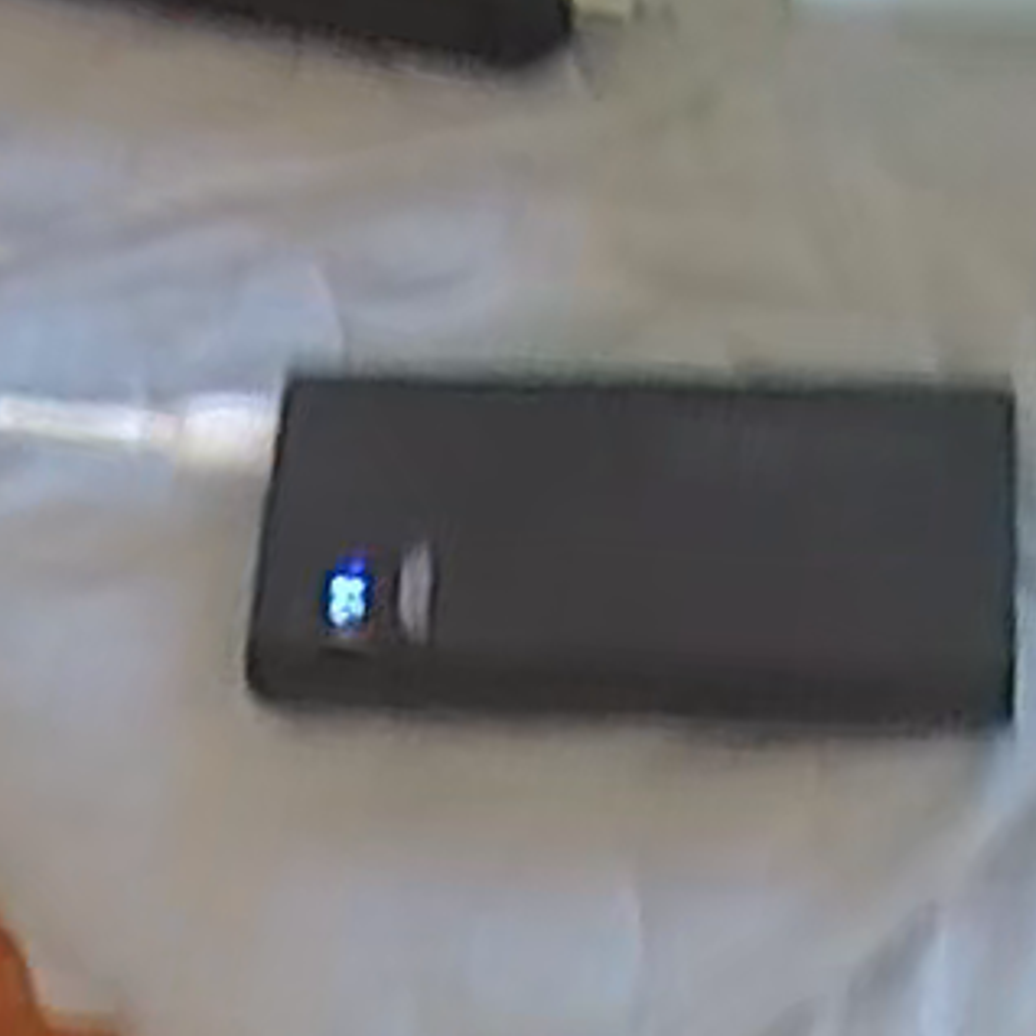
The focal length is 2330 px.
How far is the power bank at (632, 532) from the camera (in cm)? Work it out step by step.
Endpoints: (254, 552), (1019, 566)
Real size ~ 14.5 cm
Apparent size = sqrt((1019 - 254)**2 + (566 - 552)**2) = 765 px
Depth = focal length * real size / apparent size = 2330 * 14.5 / 765 = 44.2 cm
